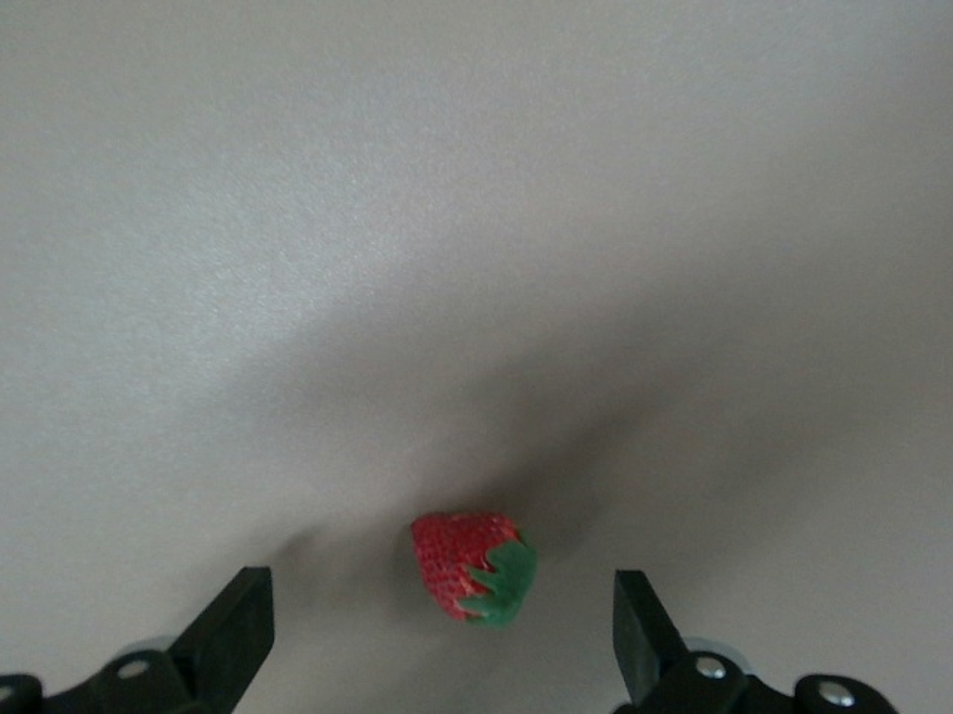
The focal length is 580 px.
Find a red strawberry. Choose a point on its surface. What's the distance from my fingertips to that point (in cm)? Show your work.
Where the fingertips would meet: at (445, 581), depth ≈ 16.4 cm
Red strawberry: at (478, 564), depth ≈ 15.2 cm
Forward = object depth - fingertip depth = 15.2 - 16.4 = -1.2 cm
Right of the fingertips ≈ 1.0 cm
Down from the fingertips ≈ -0.9 cm
Distance = √(forward² + right² + down²) = √((-1.2)² + 1.0² + (-0.9)²) = 1.8 cm
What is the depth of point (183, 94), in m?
0.16
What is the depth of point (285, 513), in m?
0.17
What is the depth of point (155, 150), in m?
0.16
